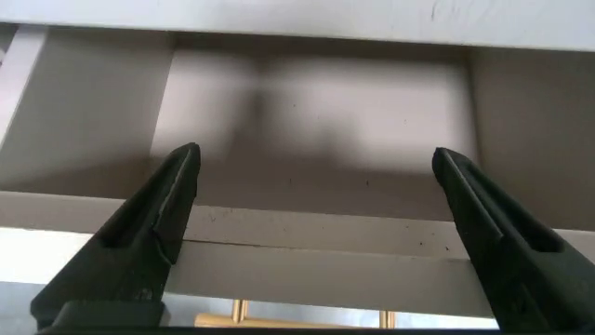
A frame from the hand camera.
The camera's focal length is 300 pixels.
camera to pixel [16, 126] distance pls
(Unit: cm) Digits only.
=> 18.6
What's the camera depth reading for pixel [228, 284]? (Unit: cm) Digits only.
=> 12.4
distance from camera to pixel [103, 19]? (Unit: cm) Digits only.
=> 16.0
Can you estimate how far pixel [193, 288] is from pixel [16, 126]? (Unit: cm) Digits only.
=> 16.2
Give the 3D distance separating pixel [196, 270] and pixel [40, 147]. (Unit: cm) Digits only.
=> 14.8
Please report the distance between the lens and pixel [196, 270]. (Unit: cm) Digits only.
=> 12.5
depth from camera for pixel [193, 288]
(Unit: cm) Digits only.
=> 12.3
